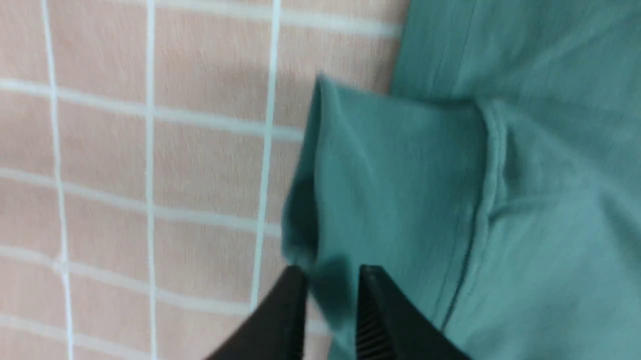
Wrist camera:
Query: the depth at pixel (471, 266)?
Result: About 15.5 centimeters.
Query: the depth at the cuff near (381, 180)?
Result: About 15.5 centimeters.
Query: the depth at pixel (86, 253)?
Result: About 21.1 centimeters.
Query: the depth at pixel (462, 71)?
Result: About 14.4 centimeters.
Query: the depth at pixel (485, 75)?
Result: About 14.3 centimeters.
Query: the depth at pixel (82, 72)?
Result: About 18.4 centimeters.
